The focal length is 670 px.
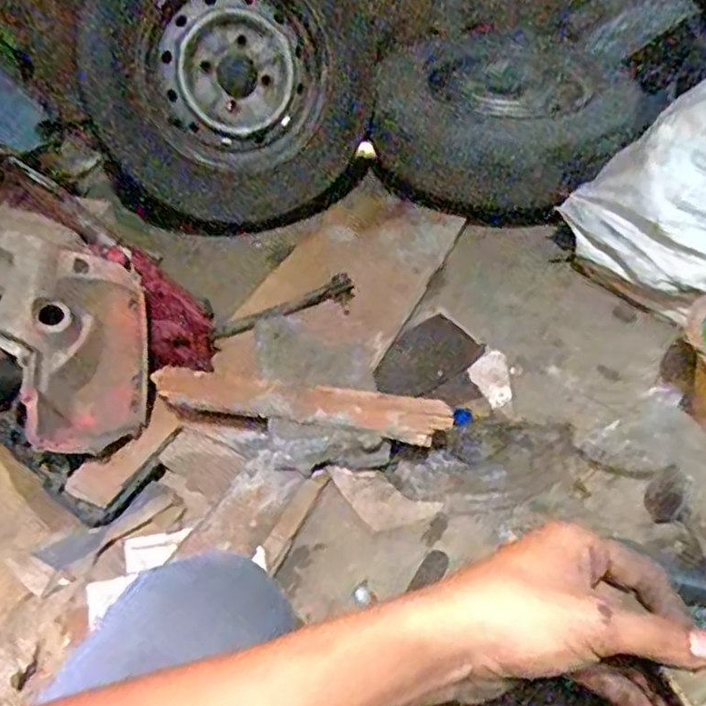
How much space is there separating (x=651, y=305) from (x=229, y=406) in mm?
702

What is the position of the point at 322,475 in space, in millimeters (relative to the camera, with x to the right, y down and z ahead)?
(-43, 171, 939)

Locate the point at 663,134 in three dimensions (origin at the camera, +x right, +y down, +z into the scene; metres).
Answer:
(0.489, -0.344, 1.074)

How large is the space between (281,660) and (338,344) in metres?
0.780

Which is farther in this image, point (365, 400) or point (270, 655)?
point (365, 400)

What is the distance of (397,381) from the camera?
1.046 metres

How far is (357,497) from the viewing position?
0.949 metres

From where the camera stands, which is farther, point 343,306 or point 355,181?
point 355,181

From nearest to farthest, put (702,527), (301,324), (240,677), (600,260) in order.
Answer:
1. (240,677)
2. (702,527)
3. (301,324)
4. (600,260)

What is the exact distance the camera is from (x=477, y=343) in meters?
1.157

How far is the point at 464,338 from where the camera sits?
1162 mm

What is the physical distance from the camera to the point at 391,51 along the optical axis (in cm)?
139.6

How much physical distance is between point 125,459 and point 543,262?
32.65 inches

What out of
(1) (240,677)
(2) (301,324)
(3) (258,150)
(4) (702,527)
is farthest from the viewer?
(3) (258,150)

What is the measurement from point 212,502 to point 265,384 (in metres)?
0.178

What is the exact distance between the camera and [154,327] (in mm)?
971

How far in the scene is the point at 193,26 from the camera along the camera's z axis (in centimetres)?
117.3

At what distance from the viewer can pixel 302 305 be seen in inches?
44.87

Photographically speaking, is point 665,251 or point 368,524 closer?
point 368,524

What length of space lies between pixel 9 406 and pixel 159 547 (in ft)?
0.928

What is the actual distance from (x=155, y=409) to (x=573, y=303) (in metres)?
0.742

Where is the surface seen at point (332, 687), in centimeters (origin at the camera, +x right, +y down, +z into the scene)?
(-0.9, 14.5, 29.2)

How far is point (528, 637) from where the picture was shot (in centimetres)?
29.4
